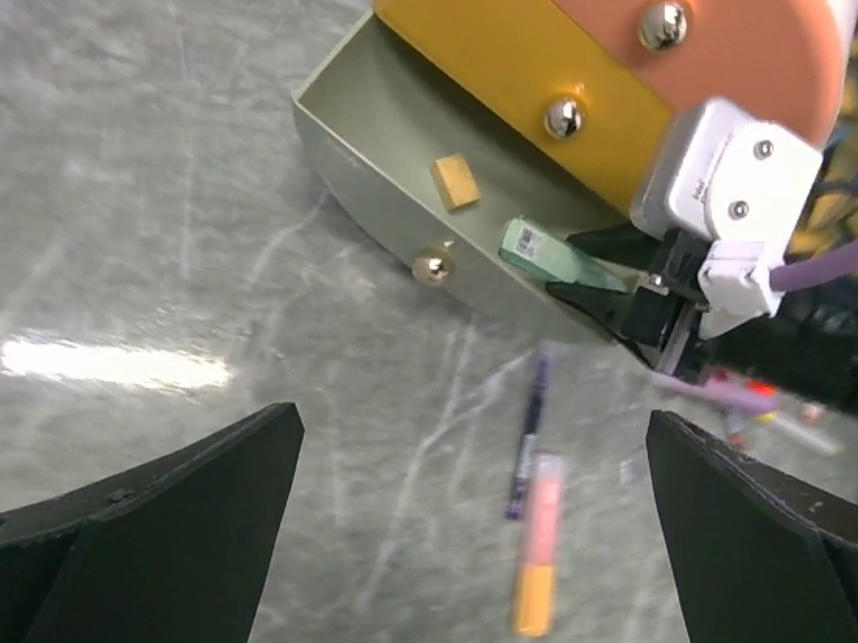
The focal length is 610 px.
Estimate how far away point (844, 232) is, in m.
0.60
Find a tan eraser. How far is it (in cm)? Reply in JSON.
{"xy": [458, 189], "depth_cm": 39.4}
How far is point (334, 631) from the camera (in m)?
0.35
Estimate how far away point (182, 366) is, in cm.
33.7
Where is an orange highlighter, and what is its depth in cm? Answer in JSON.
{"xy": [538, 573], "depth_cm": 39.8}
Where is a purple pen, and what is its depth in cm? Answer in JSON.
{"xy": [538, 391], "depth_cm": 43.3}
